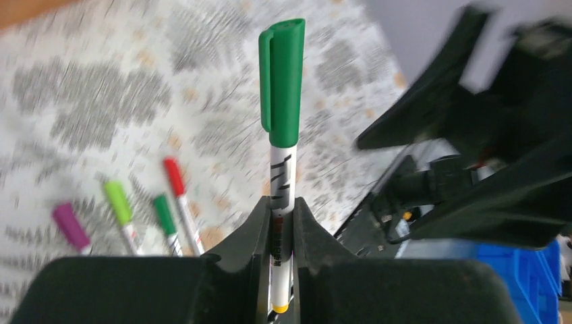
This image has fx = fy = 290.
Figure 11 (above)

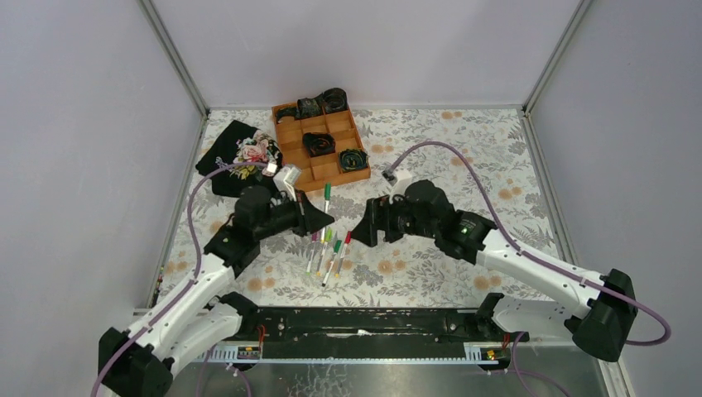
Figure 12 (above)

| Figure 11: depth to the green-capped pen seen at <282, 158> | 105mm |
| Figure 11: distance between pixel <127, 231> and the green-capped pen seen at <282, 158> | 225mm |
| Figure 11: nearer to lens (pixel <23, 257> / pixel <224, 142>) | Pixel <23, 257> |
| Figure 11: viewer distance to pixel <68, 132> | 257mm |
